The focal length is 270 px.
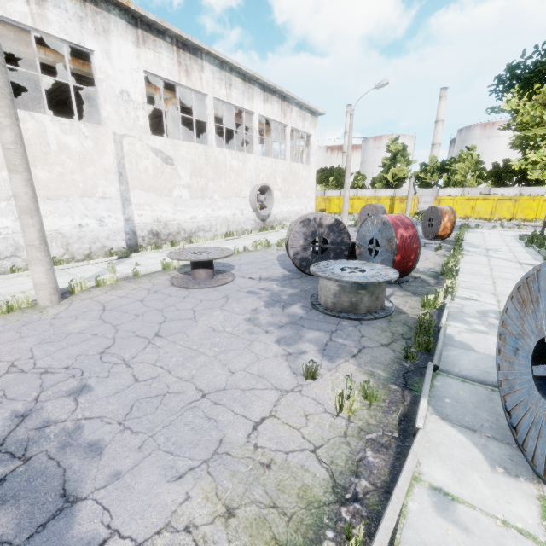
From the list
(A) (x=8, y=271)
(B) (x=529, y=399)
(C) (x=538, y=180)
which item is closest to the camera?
(B) (x=529, y=399)

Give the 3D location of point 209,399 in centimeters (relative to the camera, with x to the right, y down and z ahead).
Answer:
(-85, 170, 365)

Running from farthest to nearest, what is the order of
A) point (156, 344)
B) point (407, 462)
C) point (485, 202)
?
point (485, 202) → point (156, 344) → point (407, 462)

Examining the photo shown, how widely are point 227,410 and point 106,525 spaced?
1.49 meters

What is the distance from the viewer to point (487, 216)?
30328 millimetres

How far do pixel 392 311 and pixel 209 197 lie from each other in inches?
511

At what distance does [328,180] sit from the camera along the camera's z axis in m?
50.3

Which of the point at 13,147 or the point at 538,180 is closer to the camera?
the point at 13,147

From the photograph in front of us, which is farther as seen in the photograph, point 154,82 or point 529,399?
point 154,82

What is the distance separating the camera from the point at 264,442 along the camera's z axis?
119 inches

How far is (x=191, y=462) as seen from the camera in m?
2.79

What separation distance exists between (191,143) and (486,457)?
16.1 metres

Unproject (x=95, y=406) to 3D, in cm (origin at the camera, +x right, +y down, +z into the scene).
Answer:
(-230, 173, 354)

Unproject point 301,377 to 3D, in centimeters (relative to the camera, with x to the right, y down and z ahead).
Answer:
(43, 157, 410)

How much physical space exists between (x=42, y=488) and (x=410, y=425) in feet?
12.7

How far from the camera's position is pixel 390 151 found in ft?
144

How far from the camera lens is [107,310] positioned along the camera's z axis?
649 centimetres

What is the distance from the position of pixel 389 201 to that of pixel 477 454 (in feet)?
122

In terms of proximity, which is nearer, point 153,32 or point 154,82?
point 153,32

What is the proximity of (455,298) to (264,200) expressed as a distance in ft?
47.7

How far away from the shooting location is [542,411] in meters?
2.65

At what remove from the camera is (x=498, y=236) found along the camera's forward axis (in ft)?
60.7

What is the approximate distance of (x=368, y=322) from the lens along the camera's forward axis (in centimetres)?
592
